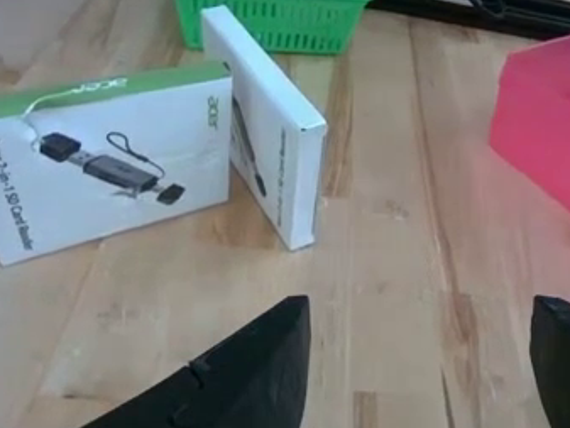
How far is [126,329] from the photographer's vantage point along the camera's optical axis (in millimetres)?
267

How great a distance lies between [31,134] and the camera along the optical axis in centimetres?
24.4

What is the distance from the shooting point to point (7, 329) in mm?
263

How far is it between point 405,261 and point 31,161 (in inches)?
7.46

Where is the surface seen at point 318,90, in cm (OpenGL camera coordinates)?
(2.7, 9.4, -42.5)

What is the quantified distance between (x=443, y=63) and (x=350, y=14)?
0.338 ft

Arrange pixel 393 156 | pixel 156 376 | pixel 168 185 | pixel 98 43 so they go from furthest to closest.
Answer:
pixel 98 43
pixel 393 156
pixel 168 185
pixel 156 376

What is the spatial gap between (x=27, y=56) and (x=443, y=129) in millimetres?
297

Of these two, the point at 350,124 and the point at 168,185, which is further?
the point at 350,124

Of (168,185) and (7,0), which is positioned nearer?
(168,185)

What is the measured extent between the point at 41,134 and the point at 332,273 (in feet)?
0.49

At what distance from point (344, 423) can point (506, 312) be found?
4.51 inches

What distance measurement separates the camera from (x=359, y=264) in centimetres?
30.5

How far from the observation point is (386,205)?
13.46 inches

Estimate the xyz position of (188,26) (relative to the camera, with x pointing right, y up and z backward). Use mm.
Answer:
(-69, 139, -428)

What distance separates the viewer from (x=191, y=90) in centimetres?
26.6

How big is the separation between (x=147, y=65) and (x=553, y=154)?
0.30 metres

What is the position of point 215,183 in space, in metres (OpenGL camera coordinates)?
(-0.036, 0.017, -0.315)

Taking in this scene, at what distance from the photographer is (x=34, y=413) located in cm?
23.7

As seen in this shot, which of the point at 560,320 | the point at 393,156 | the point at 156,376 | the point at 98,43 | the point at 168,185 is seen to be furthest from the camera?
the point at 98,43

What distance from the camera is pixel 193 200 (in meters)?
0.32

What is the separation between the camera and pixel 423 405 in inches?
9.77
